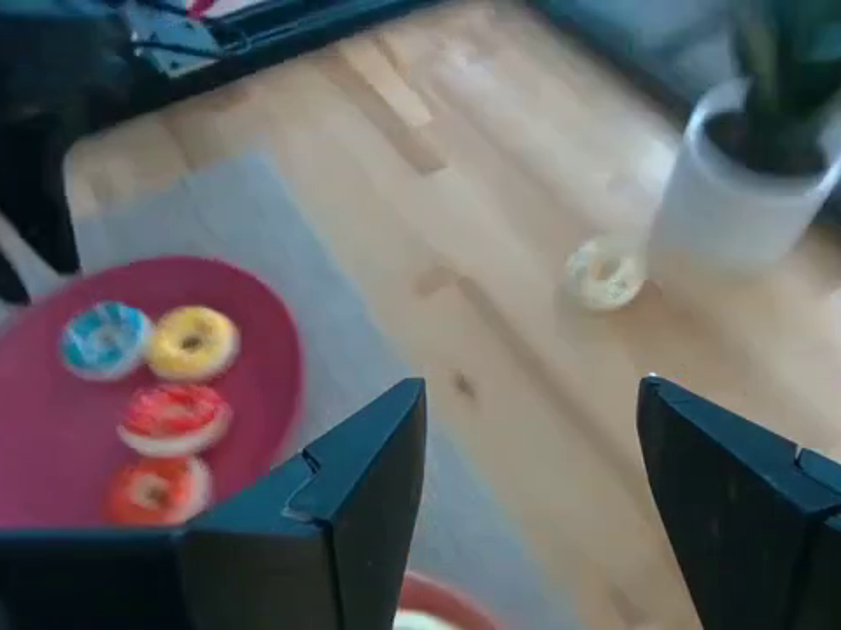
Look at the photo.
[request] The white pot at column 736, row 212 closer than 700 millimetres to the fingertips?
[reply] yes
